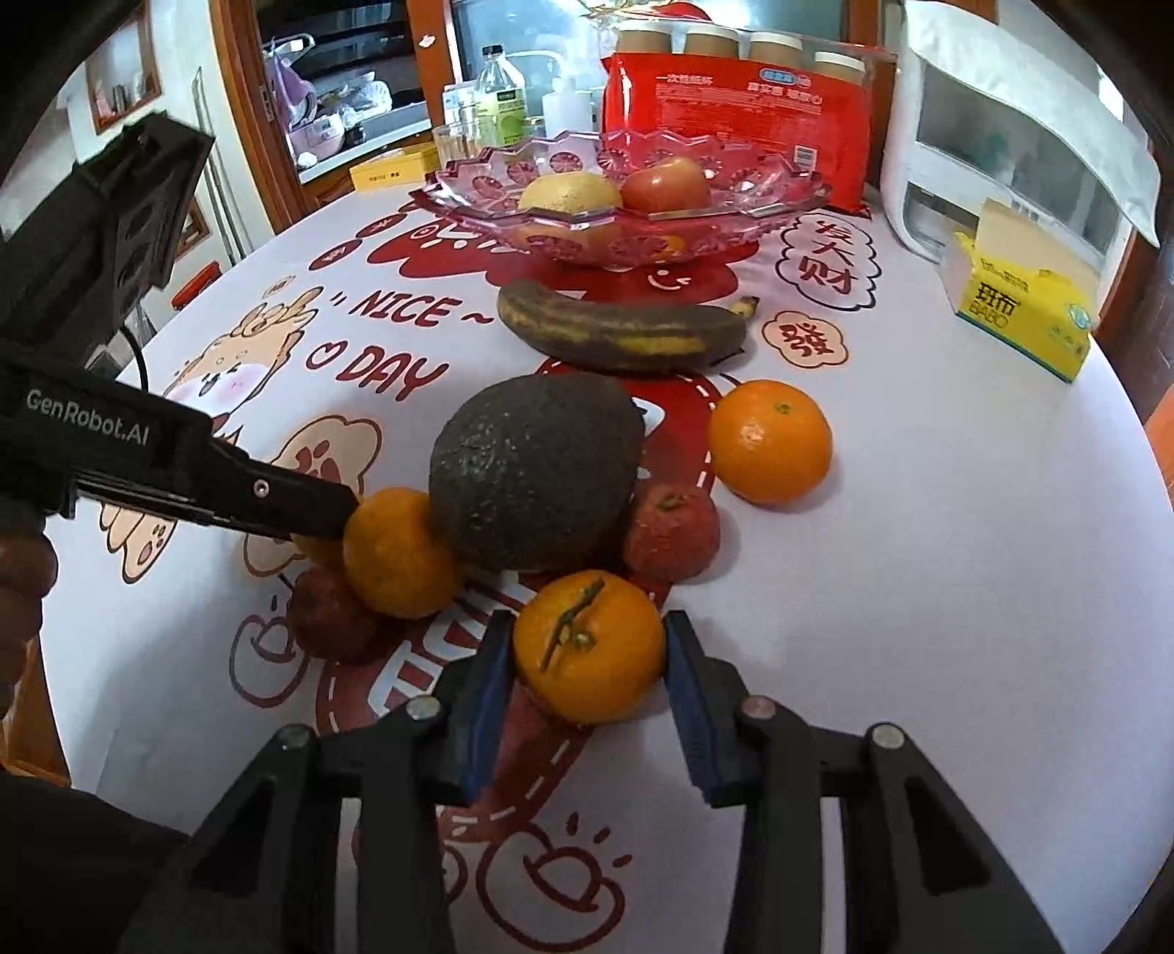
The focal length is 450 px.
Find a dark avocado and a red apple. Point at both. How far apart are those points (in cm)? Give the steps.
Dark avocado: at (532, 475), depth ≈ 11.3 cm
Red apple: at (674, 183), depth ≈ 23.6 cm
Gap in the image plane ≈ 21.6 cm
Depth gap = 23.6 - 11.3 = 12.3 cm
Total distance = √(gap in the image plane² + depth gap²) = √(21.6² + 12.3²) = 24.9 cm
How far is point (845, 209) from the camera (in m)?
0.337
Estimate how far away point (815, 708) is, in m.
0.115
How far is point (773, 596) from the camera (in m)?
0.137
